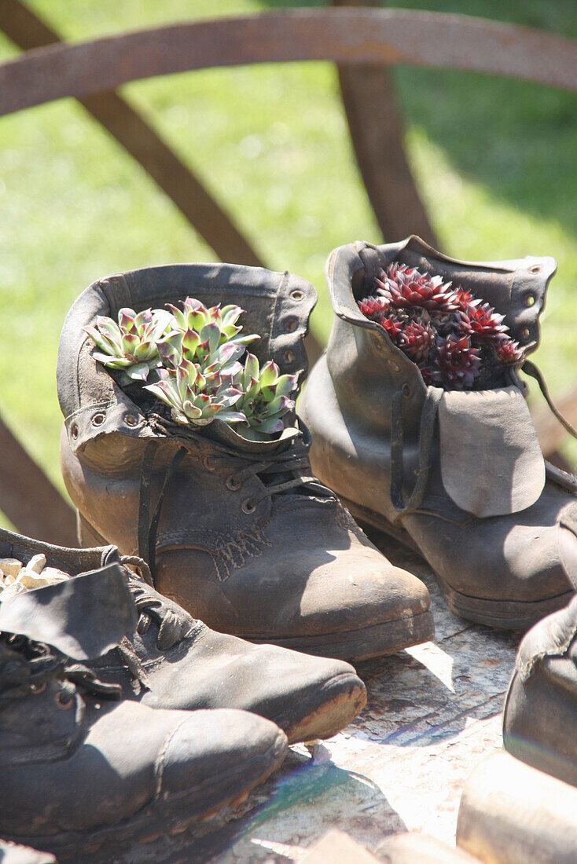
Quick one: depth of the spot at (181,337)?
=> 85.0cm
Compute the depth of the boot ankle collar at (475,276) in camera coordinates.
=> 93.5cm
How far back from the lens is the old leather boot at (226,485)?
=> 84.4cm
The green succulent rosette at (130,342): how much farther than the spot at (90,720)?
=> 15.8cm
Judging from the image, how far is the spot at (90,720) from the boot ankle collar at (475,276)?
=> 40.2cm
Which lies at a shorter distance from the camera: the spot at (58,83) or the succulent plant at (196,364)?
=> the succulent plant at (196,364)
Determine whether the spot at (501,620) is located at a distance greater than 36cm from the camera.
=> yes
